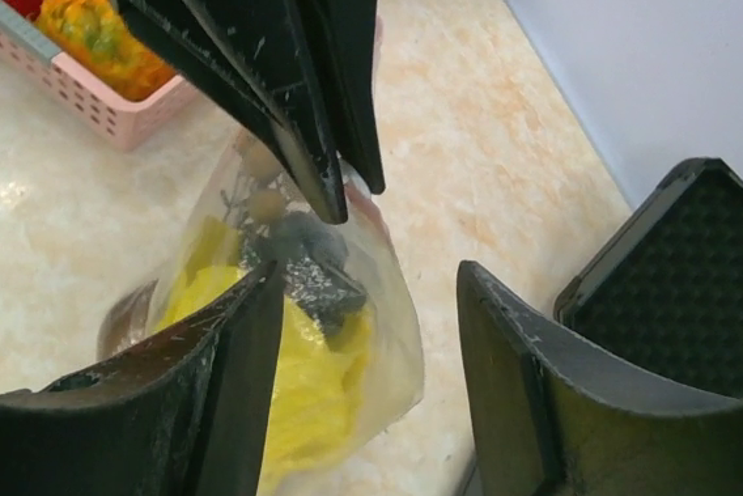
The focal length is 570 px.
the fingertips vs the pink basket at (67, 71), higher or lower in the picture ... Lower
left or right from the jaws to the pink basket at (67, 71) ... Left
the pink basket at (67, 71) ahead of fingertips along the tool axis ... 9 inches
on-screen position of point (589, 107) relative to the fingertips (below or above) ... Above
